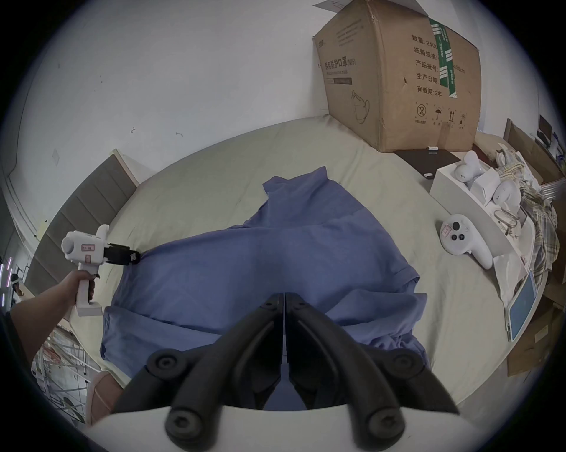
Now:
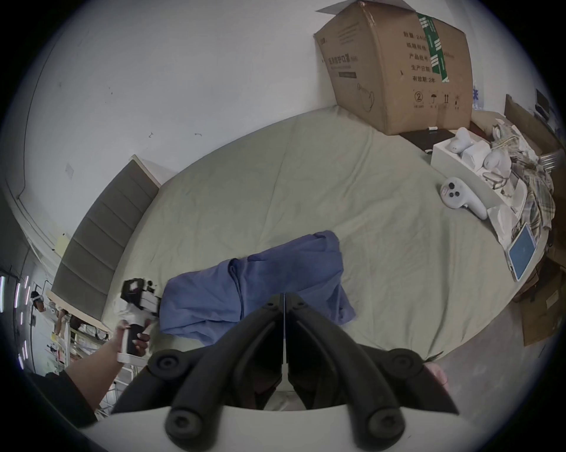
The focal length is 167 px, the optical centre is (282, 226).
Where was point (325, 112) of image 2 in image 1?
[314, 121]
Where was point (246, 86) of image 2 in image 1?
[234, 87]
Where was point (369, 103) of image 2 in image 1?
[363, 113]
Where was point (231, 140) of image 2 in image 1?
[213, 143]
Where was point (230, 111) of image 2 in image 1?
[214, 112]
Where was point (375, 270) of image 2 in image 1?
hidden
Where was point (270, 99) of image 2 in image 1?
[258, 103]
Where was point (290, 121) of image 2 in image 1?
[275, 128]
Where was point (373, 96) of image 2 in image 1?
[369, 105]
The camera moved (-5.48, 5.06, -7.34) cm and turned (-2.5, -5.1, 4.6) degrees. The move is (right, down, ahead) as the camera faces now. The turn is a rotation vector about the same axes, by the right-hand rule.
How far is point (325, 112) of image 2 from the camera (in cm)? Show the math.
In image 1: (314, 121)
Lens distortion: too large to triangulate
Depth by eye ≈ 79.3 cm
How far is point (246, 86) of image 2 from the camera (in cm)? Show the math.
In image 1: (234, 87)
Lens distortion: too large to triangulate
Depth by eye ≈ 75.6 cm
